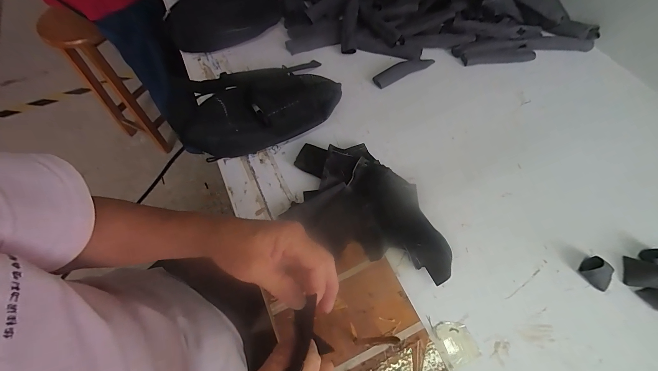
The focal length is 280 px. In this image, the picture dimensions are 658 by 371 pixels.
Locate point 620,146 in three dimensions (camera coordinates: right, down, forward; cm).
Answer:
(55.2, -7.4, 52.6)

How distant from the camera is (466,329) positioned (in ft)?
1.243

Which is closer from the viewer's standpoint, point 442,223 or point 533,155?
point 442,223

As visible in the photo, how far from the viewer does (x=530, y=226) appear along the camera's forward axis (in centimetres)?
44.9

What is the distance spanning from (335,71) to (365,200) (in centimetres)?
32.9

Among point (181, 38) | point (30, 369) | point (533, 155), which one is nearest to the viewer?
point (30, 369)

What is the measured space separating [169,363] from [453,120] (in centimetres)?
57.4

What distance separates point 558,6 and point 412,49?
31.7 cm

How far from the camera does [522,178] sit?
49.1 cm

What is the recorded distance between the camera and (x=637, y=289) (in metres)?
0.400

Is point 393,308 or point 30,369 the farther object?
point 393,308

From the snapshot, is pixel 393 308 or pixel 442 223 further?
pixel 442 223

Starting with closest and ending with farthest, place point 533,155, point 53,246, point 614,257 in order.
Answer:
point 53,246 → point 614,257 → point 533,155

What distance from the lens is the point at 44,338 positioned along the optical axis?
18.4cm

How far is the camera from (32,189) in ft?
0.753

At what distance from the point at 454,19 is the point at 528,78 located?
0.205 meters

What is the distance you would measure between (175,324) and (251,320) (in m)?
0.157

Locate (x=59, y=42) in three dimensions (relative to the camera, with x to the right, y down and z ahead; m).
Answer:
(-0.961, -0.510, 0.991)

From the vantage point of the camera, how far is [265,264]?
0.736ft

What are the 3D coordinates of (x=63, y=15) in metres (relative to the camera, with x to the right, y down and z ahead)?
(-0.905, -0.577, 0.948)

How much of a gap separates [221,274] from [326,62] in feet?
1.606

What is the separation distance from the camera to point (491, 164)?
504 millimetres

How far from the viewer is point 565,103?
1.852 ft
